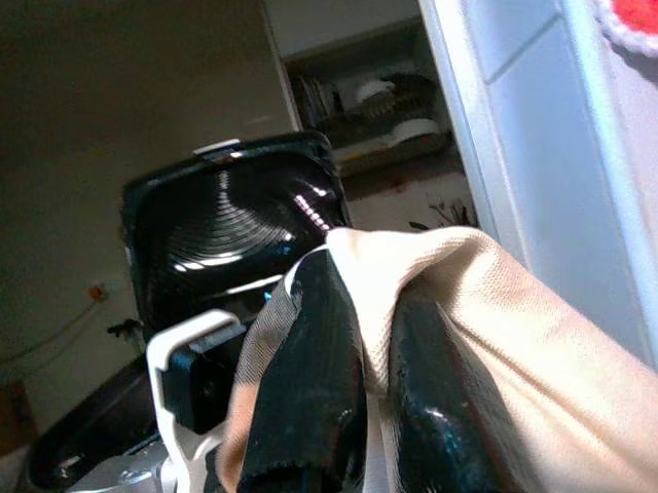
Depth-wise, how much farther is pixel (522, 28) than pixel (194, 372)?
~146 mm.
Range to pixel (364, 363)?
~74 mm.
With pixel (230, 462) as zero, what's the depth of pixel (541, 236)?
~247 mm.
